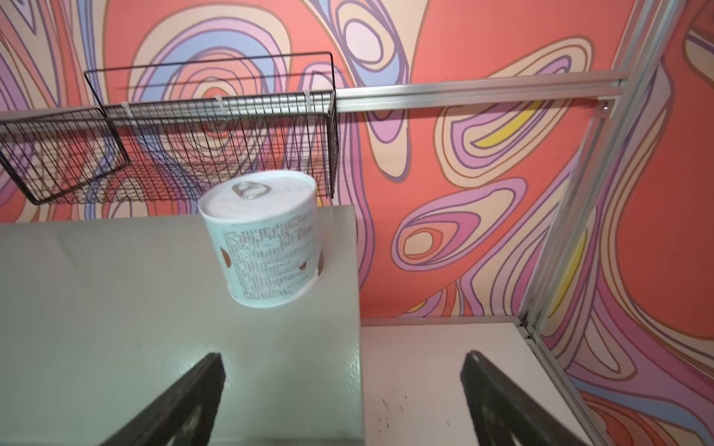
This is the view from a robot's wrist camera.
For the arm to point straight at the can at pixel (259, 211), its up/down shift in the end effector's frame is 28 millimeters up.
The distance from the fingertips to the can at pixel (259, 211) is 89 millimeters.
